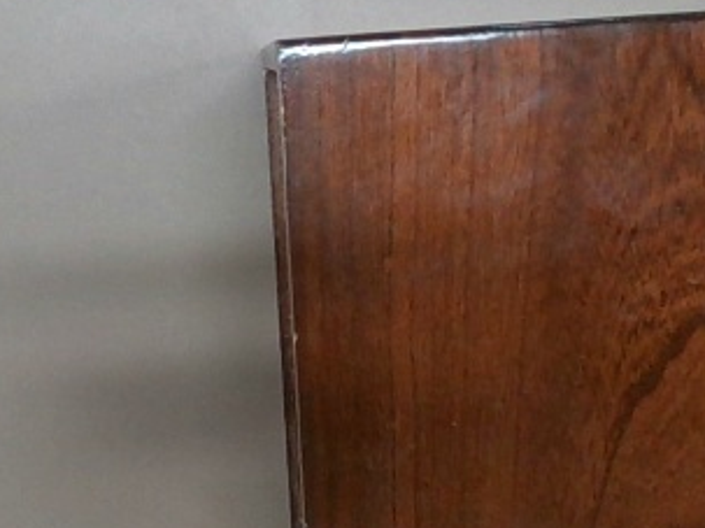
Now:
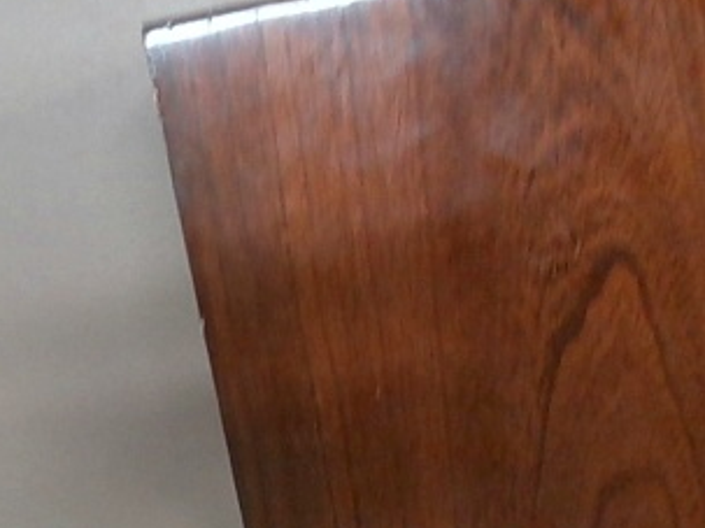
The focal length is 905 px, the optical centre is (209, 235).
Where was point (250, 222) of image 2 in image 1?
[356, 244]
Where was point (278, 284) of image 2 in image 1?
[374, 308]
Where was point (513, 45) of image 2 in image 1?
[634, 106]
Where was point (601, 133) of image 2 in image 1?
out of view
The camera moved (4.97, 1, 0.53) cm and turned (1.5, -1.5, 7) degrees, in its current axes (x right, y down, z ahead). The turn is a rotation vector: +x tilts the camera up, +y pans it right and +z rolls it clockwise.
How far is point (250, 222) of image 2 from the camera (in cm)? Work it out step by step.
Same point in image 1: (356, 244)
Lens distortion: small
Without the rotation = (356, 244) rotated by (-1.5, 1.5, -7) degrees = (382, 248)
Parallax in x = 382 - 250 = 132 px
Pixels from centre = 382 - 209 = 173 px
Depth = (focal length * move right - pixels from centre * move ahead) / parallax = (905 * 4.97 - 173 * 0.53) / 132 = (4497.85 - 91.69) / 132 = 4406.16 / 132 = 33.4 cm
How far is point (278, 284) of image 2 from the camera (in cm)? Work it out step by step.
Same point in image 1: (374, 308)
Lens distortion: small
Without the rotation = (374, 308) rotated by (-1.5, 1.5, -7) degrees = (408, 310)
Parallax in x = 408 - 278 = 130 px
Pixels from centre = 408 - 209 = 199 px
Depth = (focal length * move right - pixels from centre * move ahead) / parallax = (905 * 4.97 - 199 * 0.53) / 130 = (4497.85 - 105.47) / 130 = 4392.38 / 130 = 33.8 cm
